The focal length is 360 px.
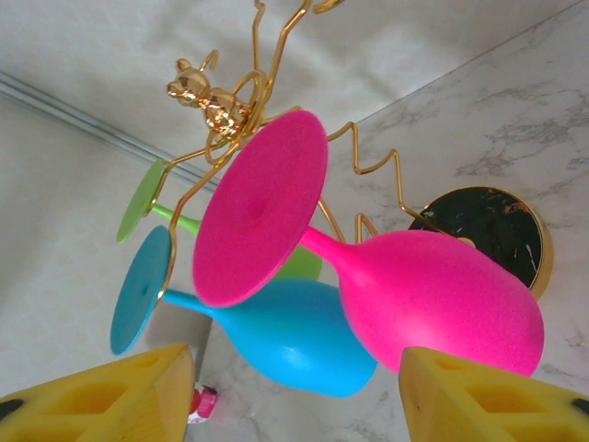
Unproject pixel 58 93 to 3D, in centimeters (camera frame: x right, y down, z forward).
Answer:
(-45.6, -25.3, 69.4)

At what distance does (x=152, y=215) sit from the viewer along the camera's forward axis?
825 mm

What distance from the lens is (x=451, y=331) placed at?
0.16 metres

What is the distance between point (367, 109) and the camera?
0.60 m

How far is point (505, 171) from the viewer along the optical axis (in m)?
0.39

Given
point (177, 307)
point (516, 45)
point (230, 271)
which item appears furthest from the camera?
point (177, 307)

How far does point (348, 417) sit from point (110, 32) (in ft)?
2.03

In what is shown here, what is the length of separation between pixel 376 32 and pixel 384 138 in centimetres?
15.5

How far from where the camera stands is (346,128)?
65.0 centimetres

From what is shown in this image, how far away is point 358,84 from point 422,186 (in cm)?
19.6

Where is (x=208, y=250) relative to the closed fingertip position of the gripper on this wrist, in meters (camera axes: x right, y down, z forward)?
(-0.033, -0.026, 0.043)

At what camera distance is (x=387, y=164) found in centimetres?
53.6

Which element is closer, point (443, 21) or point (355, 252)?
point (355, 252)

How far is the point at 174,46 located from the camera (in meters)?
0.53

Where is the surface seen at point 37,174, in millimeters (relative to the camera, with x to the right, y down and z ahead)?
(-497, -96, 693)

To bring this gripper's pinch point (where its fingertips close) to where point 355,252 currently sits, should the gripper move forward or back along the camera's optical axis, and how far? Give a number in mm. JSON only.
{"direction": "forward", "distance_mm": 61}

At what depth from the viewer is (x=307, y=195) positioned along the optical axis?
10.1 cm

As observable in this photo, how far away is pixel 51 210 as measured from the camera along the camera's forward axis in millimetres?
697

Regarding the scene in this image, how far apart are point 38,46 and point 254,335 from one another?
636 mm

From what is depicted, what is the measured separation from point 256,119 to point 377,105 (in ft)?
1.39

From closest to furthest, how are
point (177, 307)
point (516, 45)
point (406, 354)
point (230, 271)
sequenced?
point (406, 354)
point (230, 271)
point (516, 45)
point (177, 307)

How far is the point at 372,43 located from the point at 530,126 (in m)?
0.22

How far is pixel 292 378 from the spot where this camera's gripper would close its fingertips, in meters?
0.16

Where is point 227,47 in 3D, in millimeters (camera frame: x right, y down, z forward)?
(-96, -254, 519)

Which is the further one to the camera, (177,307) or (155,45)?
(177,307)

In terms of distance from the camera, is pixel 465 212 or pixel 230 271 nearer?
pixel 230 271

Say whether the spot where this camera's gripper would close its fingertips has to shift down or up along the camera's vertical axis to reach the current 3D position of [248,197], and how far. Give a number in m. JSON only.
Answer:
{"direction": "up", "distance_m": 0.046}
